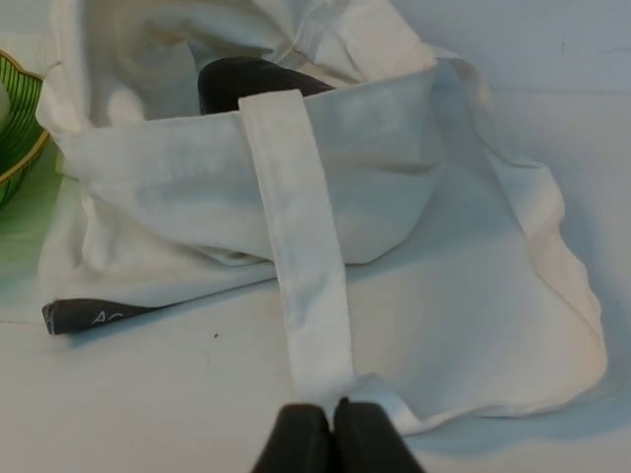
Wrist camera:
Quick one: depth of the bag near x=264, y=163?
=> about 12.8 in
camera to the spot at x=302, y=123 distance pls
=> about 13.1 in
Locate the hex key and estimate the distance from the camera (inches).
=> not in view
